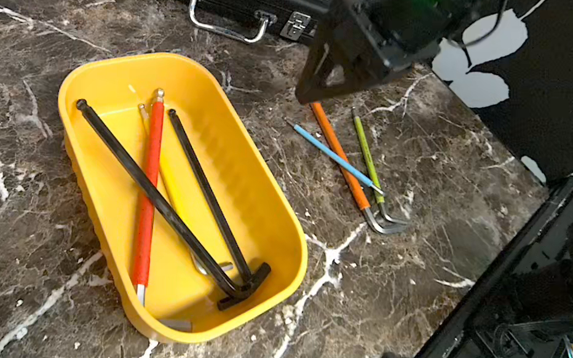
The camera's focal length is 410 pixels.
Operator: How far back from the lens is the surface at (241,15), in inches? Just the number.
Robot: 21.8
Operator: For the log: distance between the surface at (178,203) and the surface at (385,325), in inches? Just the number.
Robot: 9.0
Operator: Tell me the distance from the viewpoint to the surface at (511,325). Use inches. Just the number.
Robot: 20.0
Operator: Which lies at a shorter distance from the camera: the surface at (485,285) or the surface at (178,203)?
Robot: surface at (178,203)
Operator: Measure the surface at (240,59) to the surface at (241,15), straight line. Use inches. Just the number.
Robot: 2.5
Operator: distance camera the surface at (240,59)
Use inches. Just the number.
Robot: 21.2
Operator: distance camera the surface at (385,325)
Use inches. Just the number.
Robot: 17.6
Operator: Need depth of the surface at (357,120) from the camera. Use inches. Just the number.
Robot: 23.0
